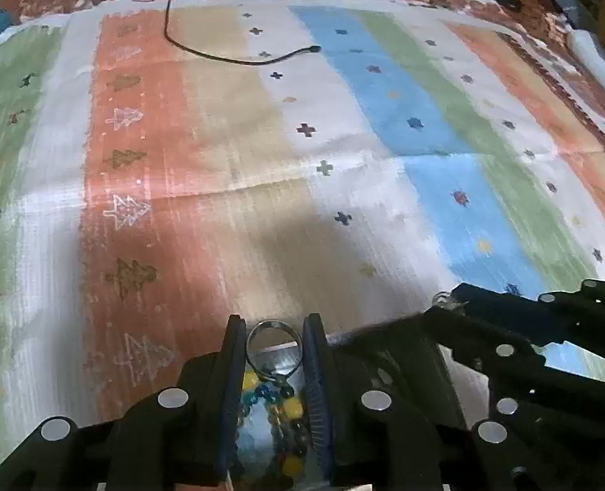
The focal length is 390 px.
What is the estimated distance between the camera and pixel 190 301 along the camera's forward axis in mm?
275

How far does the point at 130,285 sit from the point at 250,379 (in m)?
0.115

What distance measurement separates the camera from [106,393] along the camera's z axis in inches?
8.61

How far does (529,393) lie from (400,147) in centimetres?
34.2

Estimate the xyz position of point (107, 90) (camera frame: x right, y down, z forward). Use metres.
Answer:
(-0.227, -0.183, 0.383)

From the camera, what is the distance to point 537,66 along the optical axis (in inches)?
27.01

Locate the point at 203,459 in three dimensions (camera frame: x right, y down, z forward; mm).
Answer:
(-19, 43, 66)

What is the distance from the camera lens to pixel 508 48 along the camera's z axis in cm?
69.1

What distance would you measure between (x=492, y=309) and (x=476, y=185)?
28.8 centimetres

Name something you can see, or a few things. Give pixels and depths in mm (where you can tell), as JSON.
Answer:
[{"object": "black cable", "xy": [251, 63]}, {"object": "striped cloth", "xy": [205, 173], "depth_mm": 345}, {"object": "thin silver ring", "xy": [273, 335]}]

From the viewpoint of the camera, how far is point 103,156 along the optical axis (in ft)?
1.084

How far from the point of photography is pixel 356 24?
57.5 centimetres

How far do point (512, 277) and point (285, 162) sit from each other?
25.5cm

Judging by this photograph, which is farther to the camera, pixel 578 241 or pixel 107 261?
pixel 578 241

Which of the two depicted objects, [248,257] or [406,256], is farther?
[406,256]

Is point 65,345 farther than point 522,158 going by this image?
No

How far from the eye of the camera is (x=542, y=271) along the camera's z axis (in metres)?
0.357

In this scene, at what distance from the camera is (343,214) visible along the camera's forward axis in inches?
13.65
